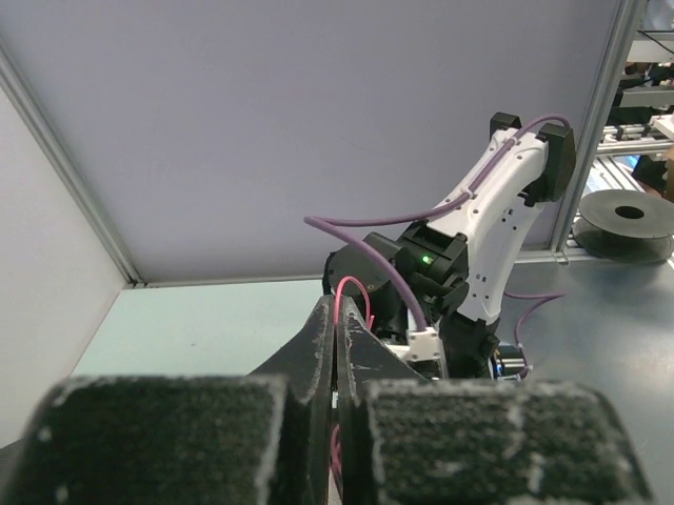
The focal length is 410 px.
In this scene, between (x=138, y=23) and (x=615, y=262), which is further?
(x=615, y=262)

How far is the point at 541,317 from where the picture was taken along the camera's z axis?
79.6 centimetres

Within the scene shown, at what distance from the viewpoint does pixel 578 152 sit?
2.555 ft

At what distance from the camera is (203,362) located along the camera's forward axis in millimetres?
808

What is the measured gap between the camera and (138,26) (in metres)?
0.674

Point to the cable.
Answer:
[337, 306]

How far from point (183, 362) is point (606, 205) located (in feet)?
3.192

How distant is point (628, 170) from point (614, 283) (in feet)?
1.688

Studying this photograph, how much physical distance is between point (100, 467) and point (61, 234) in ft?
3.229

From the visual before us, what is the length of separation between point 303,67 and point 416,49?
0.193 meters

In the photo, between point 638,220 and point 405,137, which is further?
point 638,220

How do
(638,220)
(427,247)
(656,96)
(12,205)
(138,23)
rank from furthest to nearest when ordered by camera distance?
(638,220)
(656,96)
(12,205)
(138,23)
(427,247)

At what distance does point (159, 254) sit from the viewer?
1009mm

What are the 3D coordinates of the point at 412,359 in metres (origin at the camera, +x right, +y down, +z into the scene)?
(0.049, 0.071, 0.282)

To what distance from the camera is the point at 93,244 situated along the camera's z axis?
0.930m

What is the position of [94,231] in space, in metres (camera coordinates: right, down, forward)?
(-0.565, -0.054, 0.937)

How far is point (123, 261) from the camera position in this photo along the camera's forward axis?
3.305ft

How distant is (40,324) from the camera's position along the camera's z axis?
770mm
